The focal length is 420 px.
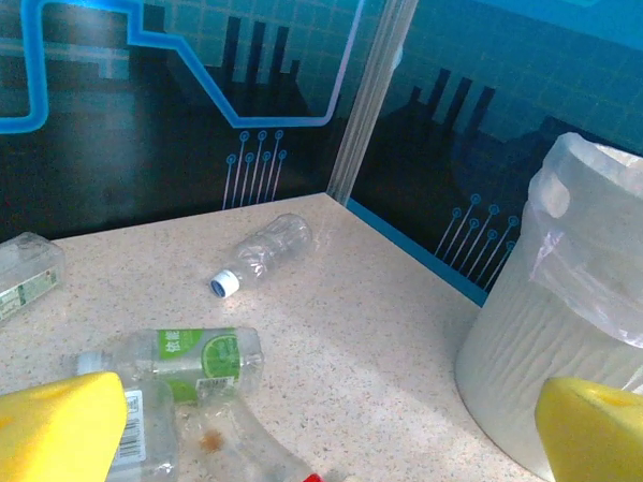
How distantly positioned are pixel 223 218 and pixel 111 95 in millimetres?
252

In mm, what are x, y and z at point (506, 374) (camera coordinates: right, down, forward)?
(195, 141, 437)

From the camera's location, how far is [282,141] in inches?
29.16

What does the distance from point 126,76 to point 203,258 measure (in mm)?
249

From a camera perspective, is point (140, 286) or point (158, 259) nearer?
point (140, 286)

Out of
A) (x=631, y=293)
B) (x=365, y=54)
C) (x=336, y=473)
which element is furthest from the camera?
(x=365, y=54)

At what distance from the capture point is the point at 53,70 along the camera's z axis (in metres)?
0.448

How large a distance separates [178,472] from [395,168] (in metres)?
0.651

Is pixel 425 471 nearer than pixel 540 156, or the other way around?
pixel 425 471

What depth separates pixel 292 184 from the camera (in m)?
0.822

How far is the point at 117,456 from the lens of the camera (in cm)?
29.4

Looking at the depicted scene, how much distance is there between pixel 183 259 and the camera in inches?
22.67

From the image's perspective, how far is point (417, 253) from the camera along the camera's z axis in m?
0.799

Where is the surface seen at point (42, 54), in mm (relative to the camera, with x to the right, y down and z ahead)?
(-292, -195, 435)

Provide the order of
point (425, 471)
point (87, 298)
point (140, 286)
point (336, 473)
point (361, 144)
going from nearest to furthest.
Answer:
point (336, 473) → point (425, 471) → point (87, 298) → point (140, 286) → point (361, 144)

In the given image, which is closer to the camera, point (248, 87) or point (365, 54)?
point (248, 87)

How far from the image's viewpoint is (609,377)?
1.178ft

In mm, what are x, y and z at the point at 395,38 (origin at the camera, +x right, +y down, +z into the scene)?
(132, -361, 742)

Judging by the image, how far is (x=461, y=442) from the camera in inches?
17.55

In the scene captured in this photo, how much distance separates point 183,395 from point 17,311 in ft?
0.692

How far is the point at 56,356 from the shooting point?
0.403 metres

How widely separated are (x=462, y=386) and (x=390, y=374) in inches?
3.53

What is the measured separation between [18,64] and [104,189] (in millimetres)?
175
